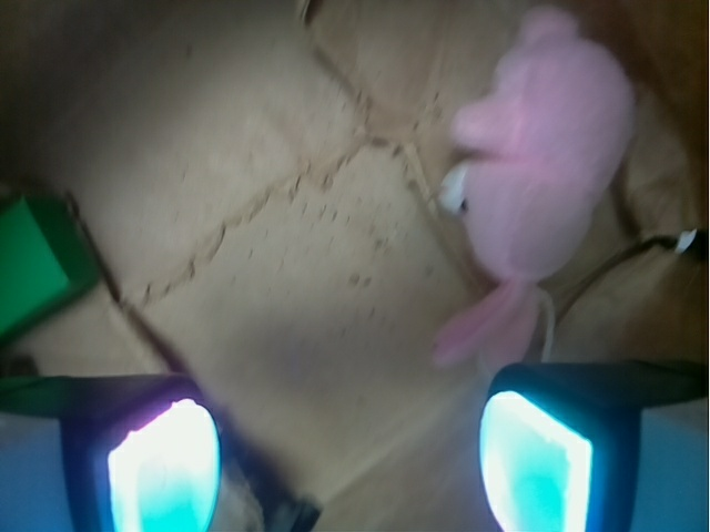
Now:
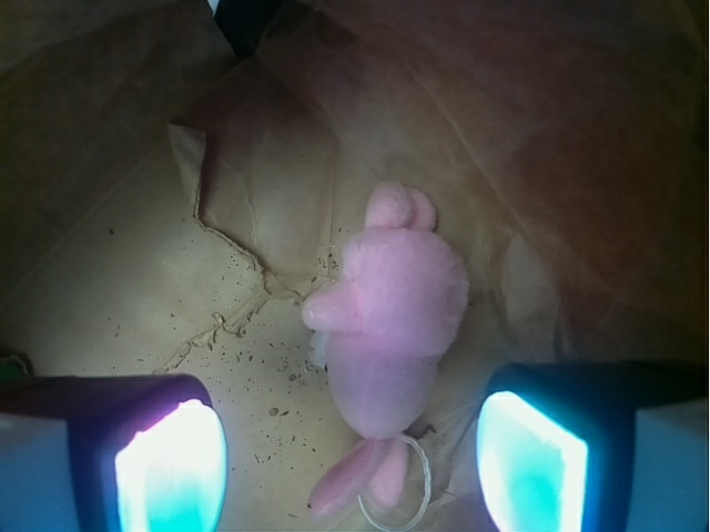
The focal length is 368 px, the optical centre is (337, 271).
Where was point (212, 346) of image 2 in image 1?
[293, 195]
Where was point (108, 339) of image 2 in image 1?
[172, 178]
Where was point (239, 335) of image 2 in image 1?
[325, 185]
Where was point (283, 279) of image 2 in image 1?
[384, 126]
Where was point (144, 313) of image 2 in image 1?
[218, 150]
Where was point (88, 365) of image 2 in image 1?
[146, 206]
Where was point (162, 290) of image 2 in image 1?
[241, 126]
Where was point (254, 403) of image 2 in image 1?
[335, 266]
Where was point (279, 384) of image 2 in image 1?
[365, 246]
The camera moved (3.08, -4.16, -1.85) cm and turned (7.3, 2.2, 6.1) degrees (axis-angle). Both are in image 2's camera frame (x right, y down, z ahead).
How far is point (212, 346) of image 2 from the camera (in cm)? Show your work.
Match in image 1: (293, 195)
Lens distortion: small
With the camera's turn undone = (293, 195) rotated by (-7.3, -2.2, -6.1) degrees = (274, 248)
Disparity in y = 248 − 346 = -98 px
Pixels from centre = 248 − 271 = -23 px
Depth = (focal length × move down − pixels from centre × move ahead) / disparity = (368 × (-4.16) − (-23) × (-1.85)) / (-98) = (-1530.88 − 42.55) / (-98) = -1573.43 / (-98) = 16.1 cm
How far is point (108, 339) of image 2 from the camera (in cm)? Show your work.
Match in image 1: (172, 178)
Lens distortion: too large to triangulate
Depth by eye ≈ 15.8 cm
